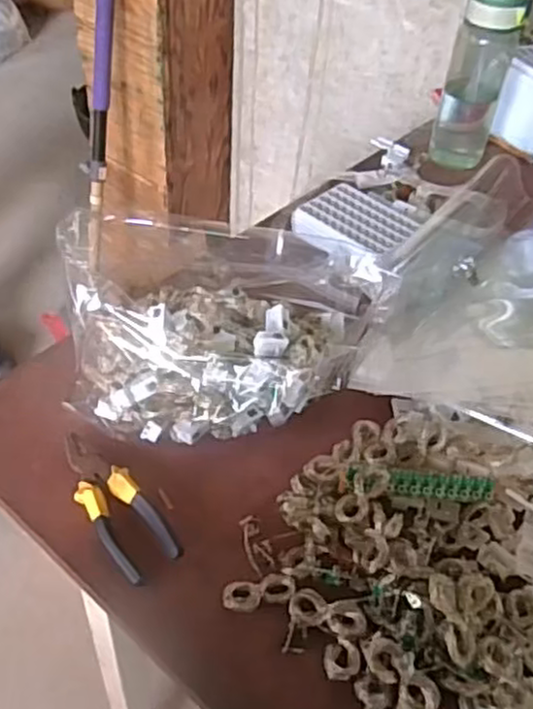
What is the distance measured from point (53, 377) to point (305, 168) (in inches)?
33.93

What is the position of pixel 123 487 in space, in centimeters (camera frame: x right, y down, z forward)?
(-11.3, 10.5, 55.8)

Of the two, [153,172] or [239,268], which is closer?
[239,268]

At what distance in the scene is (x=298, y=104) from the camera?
131.4 cm

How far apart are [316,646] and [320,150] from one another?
3.332 feet

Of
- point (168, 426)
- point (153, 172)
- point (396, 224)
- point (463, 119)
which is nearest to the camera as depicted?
point (168, 426)

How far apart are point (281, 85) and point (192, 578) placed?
3.381 ft

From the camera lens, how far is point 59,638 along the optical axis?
117.6 centimetres

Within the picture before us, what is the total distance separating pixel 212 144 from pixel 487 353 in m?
0.963

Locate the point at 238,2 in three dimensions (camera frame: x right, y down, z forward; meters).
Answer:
(-0.052, -0.623, 1.294)

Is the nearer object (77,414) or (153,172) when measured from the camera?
(77,414)

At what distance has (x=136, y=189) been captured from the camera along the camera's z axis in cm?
150.4

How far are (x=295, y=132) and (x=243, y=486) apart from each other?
0.940m

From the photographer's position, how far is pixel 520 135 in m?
1.005

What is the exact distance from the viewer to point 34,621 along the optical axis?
3.942ft

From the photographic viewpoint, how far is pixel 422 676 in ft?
1.531

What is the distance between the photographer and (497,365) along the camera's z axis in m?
0.658

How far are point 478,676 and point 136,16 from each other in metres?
1.167

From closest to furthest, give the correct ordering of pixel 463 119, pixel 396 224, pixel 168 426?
pixel 168 426 < pixel 396 224 < pixel 463 119

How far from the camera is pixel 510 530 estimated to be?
1.851 ft

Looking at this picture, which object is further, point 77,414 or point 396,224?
point 396,224

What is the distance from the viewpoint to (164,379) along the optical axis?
0.588 m

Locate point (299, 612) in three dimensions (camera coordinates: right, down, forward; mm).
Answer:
(23, 184, 506)
